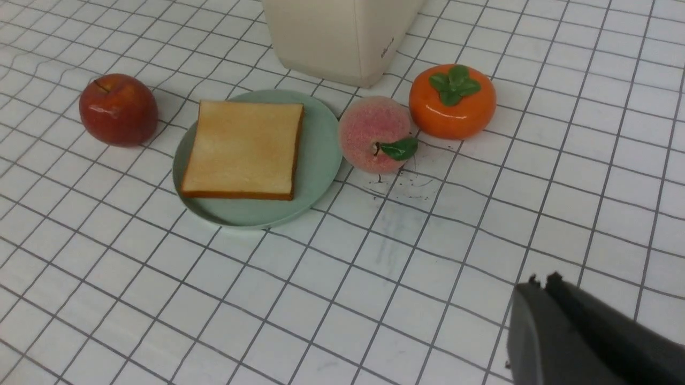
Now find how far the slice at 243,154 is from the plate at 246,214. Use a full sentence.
The plate at 246,214 and the slice at 243,154 are 2.4 inches apart.
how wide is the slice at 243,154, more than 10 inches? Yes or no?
no
